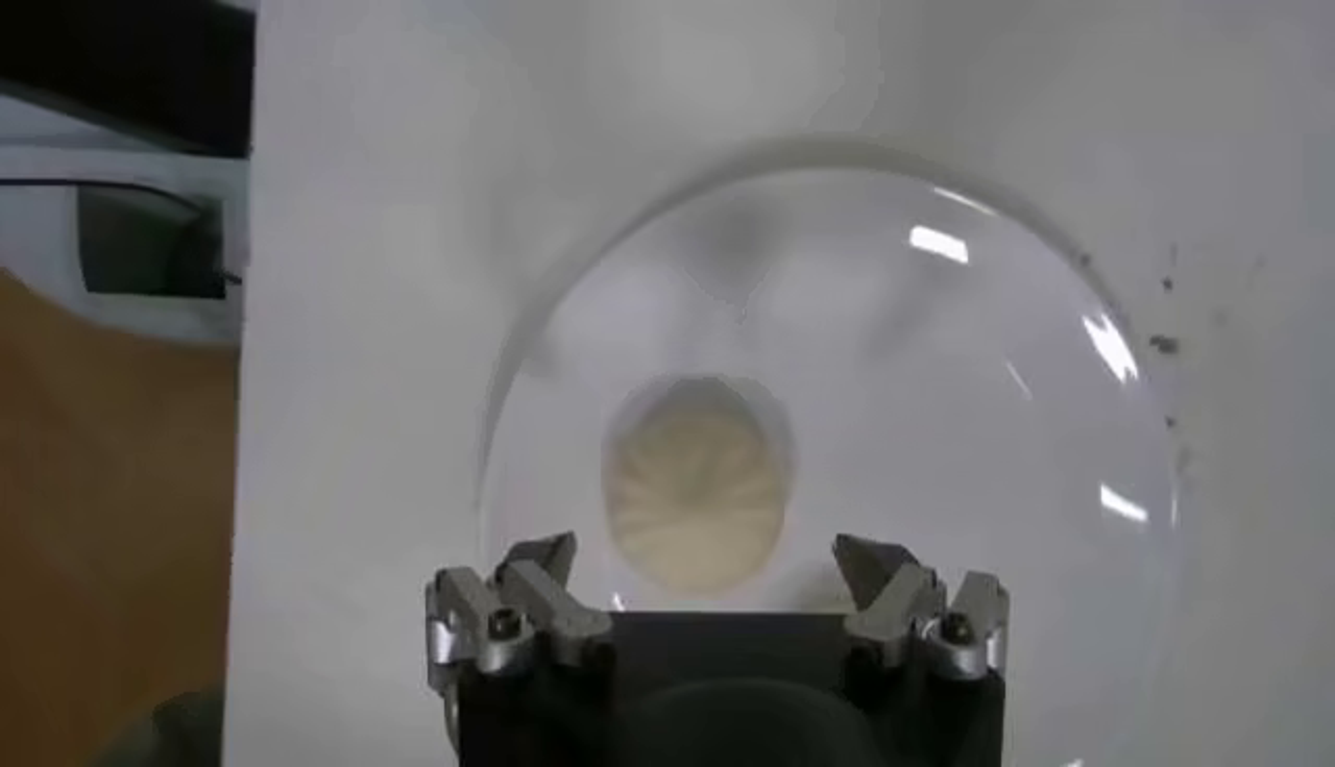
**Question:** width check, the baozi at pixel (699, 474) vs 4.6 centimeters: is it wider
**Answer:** Yes.

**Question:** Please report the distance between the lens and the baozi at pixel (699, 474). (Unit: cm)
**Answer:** Roughly 32.1 centimeters.

